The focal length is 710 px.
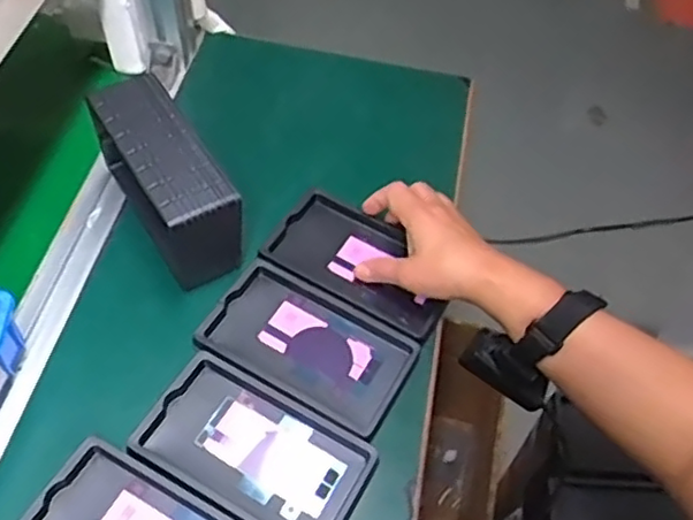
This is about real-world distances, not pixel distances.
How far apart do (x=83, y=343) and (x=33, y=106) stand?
35.3 cm

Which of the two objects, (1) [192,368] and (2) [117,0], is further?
(2) [117,0]

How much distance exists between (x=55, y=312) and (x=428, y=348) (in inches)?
11.98

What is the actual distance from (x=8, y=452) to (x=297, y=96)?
42.7 centimetres

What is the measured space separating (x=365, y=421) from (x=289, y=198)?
27.4 cm

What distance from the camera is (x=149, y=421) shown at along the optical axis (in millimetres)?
513

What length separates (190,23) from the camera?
73.8 centimetres

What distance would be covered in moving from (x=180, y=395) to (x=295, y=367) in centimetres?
8.9

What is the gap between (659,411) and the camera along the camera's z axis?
0.488 meters

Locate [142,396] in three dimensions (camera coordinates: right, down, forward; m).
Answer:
(-0.156, 0.104, 0.545)

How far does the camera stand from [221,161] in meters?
0.707

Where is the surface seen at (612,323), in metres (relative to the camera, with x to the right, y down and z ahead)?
(0.189, 0.045, 0.507)

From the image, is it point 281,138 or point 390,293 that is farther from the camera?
point 281,138

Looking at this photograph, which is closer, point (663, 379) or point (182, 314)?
point (663, 379)

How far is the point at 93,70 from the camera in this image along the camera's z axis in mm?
787

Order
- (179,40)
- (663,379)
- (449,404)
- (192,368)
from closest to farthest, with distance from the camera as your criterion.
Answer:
(663,379) → (192,368) → (179,40) → (449,404)

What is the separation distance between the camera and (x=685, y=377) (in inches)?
19.36

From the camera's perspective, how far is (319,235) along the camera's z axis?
2.096ft

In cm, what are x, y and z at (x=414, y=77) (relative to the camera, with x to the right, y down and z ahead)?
(7.4, -19.6, 76.7)

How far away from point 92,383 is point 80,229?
148mm

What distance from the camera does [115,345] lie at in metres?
0.573

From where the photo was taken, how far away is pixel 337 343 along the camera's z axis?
1.900ft

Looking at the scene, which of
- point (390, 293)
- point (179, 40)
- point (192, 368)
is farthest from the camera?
point (179, 40)
